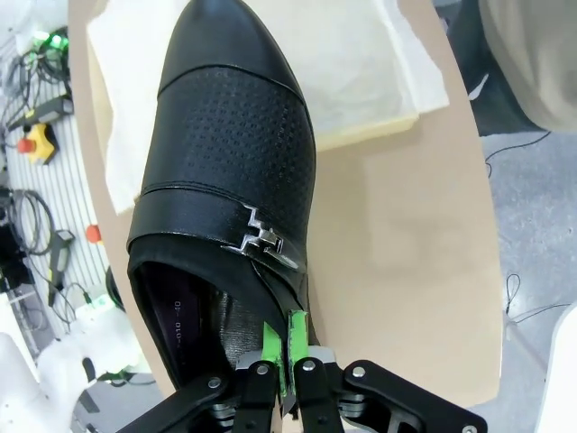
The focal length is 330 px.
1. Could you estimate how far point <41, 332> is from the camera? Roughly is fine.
That's 194 cm.
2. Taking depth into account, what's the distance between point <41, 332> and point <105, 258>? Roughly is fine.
It's about 209 cm.
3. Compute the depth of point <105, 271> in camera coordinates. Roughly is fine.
I'd estimate 69 cm.
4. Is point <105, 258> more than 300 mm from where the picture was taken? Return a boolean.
True
